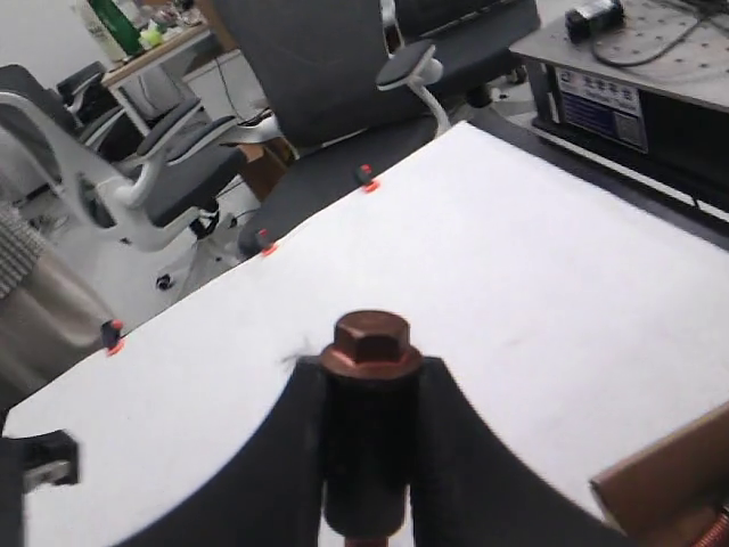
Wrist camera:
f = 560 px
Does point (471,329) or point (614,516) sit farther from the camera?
point (471,329)
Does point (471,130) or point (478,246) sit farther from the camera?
point (471,130)
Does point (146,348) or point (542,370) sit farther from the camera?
point (146,348)
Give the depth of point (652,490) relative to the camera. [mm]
251 millimetres
